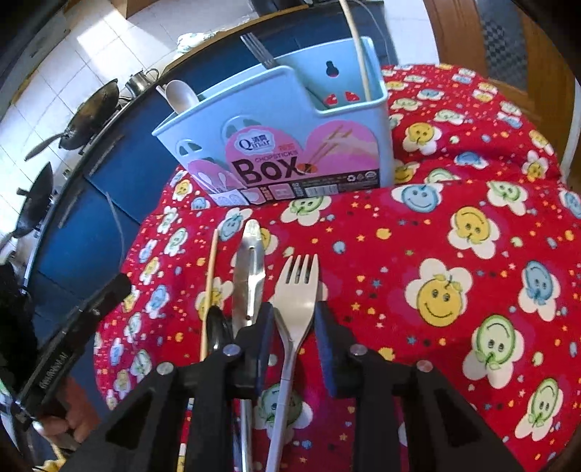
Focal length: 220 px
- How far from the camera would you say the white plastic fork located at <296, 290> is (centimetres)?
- 13.5 centimeters
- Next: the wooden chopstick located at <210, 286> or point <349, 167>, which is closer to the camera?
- Point <349, 167>
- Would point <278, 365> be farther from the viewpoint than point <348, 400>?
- Yep
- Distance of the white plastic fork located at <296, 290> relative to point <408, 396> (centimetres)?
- 8.9 centimeters
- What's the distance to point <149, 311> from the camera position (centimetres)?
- 20.0 centimeters
